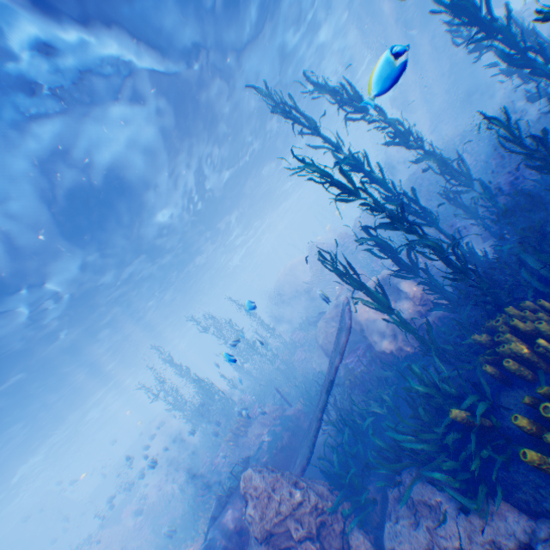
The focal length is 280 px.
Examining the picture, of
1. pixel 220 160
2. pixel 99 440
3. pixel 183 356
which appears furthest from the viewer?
pixel 183 356

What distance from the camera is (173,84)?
10.9 meters

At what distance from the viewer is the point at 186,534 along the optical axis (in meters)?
13.7

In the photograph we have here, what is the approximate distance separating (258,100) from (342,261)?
40.2 ft

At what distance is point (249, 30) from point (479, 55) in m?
9.47

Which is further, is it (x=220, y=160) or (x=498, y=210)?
(x=220, y=160)

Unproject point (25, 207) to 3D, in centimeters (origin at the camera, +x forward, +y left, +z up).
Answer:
(925, 840, 227)

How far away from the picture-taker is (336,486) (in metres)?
6.52

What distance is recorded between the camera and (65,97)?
7.99 meters

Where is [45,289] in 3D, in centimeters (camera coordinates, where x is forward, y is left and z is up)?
(1277, 1064, -66)

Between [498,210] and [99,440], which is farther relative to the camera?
[99,440]

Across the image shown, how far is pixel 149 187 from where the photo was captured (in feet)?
46.0

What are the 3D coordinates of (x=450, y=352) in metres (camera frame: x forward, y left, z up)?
(6.15, -3.93, -1.74)

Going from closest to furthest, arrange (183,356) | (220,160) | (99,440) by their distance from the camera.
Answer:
(220,160)
(99,440)
(183,356)

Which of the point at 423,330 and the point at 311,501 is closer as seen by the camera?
the point at 311,501

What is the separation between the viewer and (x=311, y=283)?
23266 millimetres

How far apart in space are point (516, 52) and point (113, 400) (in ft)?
167

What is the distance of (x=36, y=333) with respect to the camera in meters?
14.4

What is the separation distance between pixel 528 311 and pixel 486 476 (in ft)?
8.41

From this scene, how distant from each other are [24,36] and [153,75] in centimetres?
407

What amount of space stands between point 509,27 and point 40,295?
18.0 m

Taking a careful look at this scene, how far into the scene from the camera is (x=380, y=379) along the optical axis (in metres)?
8.39

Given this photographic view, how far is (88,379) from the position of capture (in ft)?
85.3
